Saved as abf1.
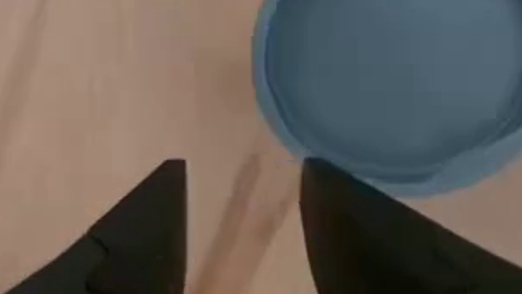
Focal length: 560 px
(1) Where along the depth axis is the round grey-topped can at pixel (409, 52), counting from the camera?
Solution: 12.0 centimetres
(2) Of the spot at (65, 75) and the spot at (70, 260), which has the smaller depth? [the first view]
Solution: the spot at (70, 260)
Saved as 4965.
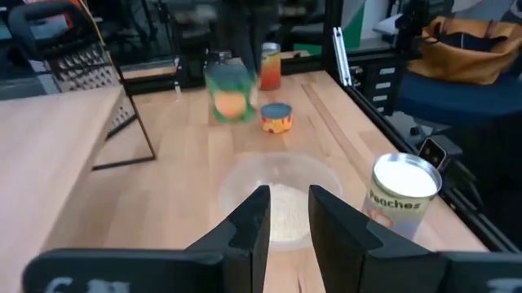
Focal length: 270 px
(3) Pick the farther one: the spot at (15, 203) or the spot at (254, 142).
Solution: the spot at (254, 142)
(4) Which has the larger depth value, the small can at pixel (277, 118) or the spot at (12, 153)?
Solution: the small can at pixel (277, 118)
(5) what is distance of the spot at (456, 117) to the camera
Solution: 109.1 centimetres
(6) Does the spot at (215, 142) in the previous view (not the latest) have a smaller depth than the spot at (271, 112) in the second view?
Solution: yes
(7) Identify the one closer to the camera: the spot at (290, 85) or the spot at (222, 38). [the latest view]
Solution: the spot at (222, 38)
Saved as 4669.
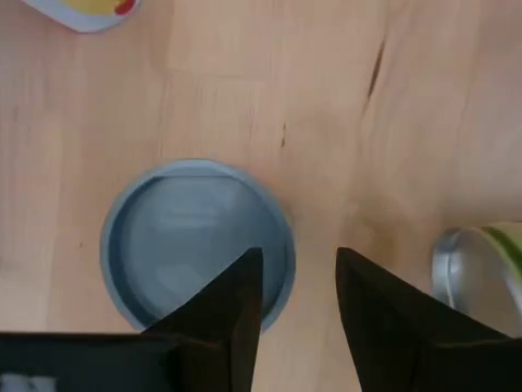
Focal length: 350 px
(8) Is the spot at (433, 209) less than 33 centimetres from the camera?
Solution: yes
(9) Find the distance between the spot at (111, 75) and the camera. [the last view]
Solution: 16.4 centimetres
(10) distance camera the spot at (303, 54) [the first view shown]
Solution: 12.3 centimetres
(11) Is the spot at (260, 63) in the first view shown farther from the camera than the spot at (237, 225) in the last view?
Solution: no
